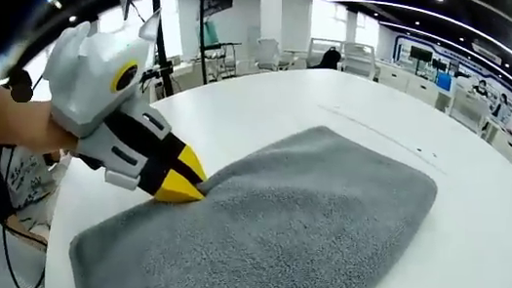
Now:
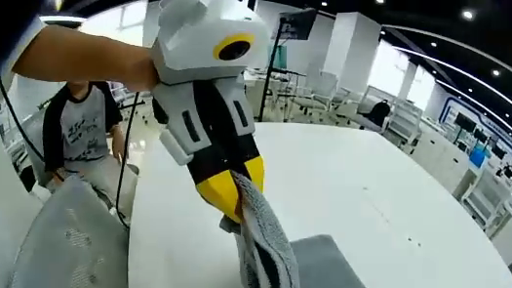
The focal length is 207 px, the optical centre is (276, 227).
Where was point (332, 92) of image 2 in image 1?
[275, 56]
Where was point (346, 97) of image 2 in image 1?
[292, 57]
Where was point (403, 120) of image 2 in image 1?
[357, 62]
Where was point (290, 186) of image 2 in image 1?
[230, 125]
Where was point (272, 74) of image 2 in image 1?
[206, 54]
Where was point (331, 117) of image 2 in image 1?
hidden
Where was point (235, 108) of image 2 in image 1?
moved
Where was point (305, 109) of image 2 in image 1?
hidden
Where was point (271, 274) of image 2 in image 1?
moved
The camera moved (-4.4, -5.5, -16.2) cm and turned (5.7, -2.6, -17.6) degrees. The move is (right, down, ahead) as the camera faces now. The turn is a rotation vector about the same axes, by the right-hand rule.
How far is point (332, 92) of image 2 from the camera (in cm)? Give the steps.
Match in image 1: (275, 56)
Lens distortion: too large to triangulate
Depth ≈ 291.3 cm
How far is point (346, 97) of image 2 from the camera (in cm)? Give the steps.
Match in image 1: (292, 57)
Lens distortion: too large to triangulate
Depth ≈ 306.4 cm
